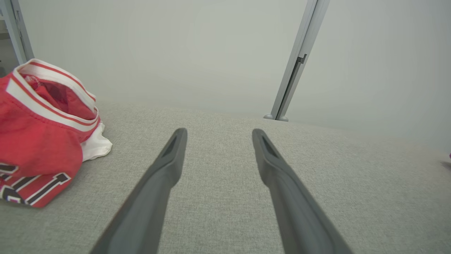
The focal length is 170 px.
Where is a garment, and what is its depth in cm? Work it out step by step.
Position in the image: (49, 112)
Edge pixels: (51, 64), (51, 199)
Span in the image = 199 - 64 = 135 px
True span ~ 15.0 cm
Depth = focal length * true span / span in the image = 170 * 15.0 / 135 = 18.9 cm
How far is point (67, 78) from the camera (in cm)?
19.7
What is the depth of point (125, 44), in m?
0.608
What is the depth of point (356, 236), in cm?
19.7
